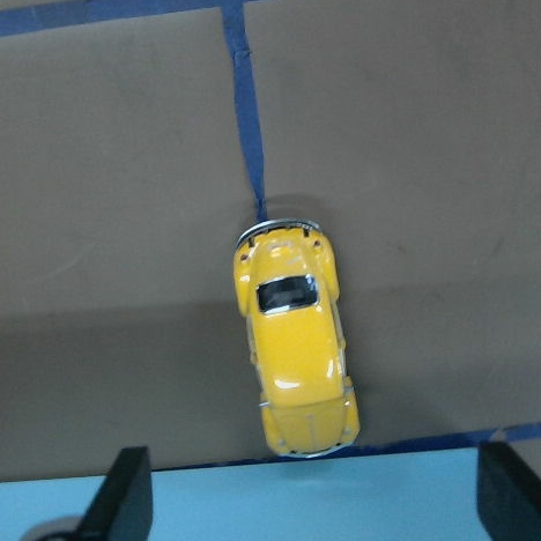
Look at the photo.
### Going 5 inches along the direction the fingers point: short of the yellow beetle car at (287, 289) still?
no

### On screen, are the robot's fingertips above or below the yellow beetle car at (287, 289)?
below

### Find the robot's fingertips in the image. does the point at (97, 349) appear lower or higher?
higher

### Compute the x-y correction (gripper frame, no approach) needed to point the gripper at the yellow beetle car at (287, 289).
left by 0.2 inches and up by 1.5 inches

